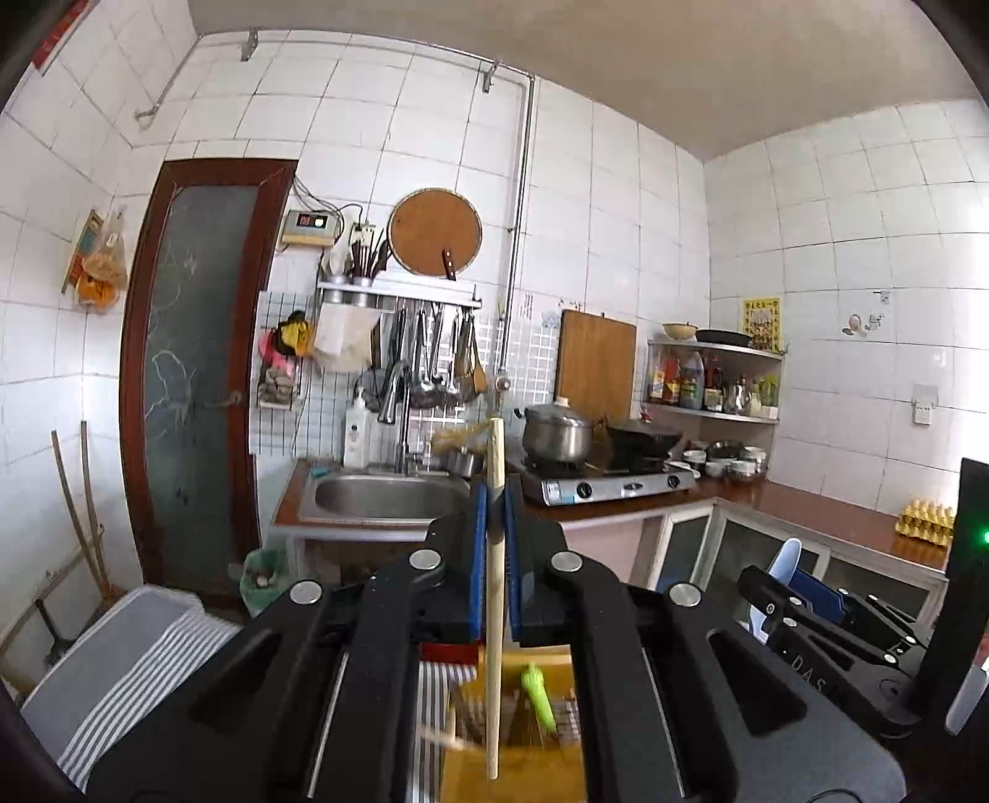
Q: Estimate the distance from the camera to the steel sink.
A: Depth: 1070 mm.
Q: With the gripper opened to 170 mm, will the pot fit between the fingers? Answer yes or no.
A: No.
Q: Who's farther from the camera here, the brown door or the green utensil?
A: It's the brown door.
